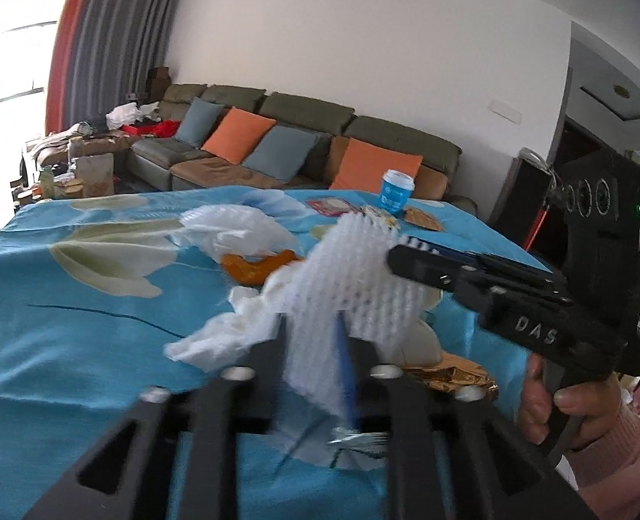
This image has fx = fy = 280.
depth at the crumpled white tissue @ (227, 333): 15.5 cm
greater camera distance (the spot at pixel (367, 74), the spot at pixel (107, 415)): The spot at pixel (367, 74)
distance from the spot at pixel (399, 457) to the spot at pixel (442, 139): 166.1 cm
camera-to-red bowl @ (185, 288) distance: Not in this picture
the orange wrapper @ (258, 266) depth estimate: 23.3 cm
